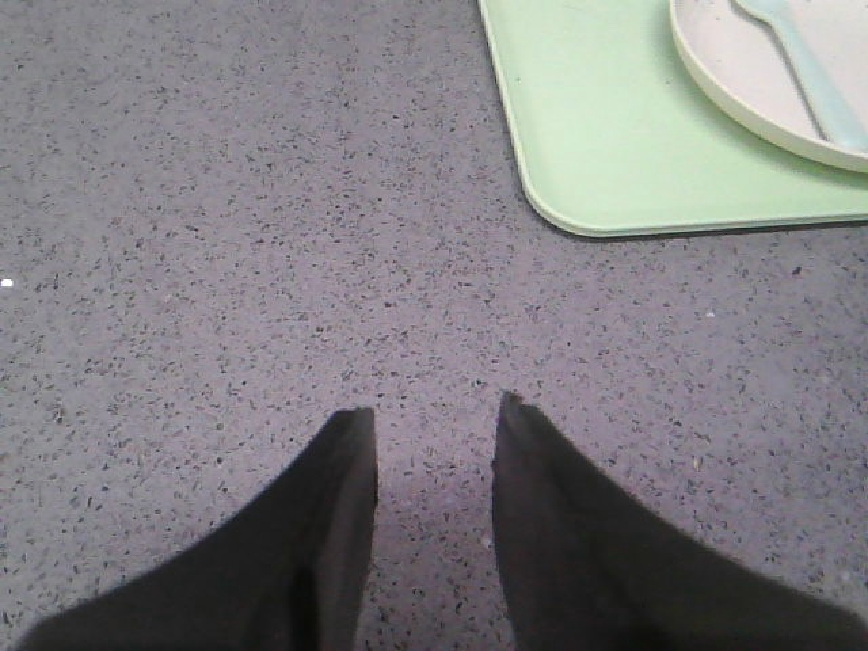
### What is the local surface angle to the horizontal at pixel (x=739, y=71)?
2 degrees

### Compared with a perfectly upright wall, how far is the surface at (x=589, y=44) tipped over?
89 degrees

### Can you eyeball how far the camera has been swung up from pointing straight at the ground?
30 degrees

